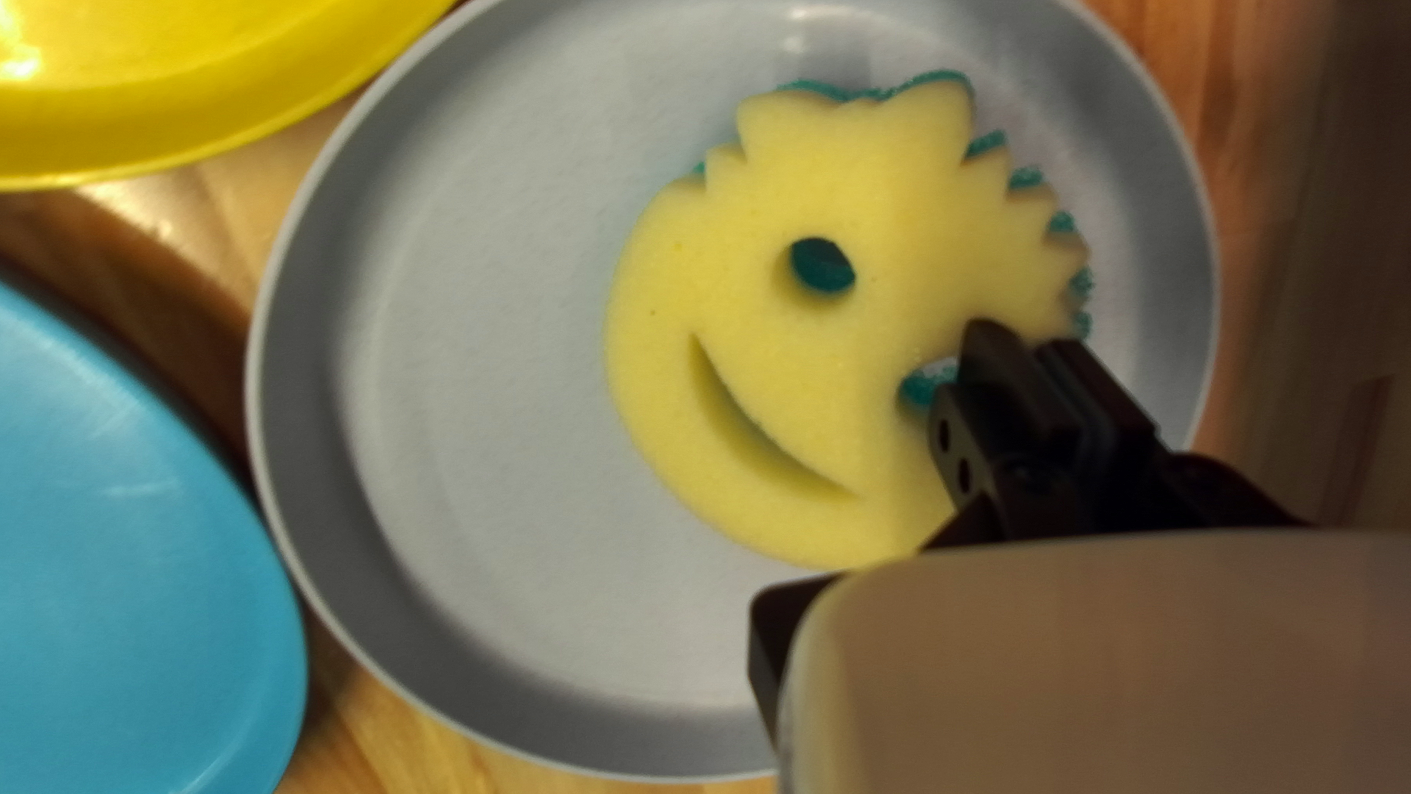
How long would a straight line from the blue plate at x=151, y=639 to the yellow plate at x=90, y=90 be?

It comes to 0.147 meters.

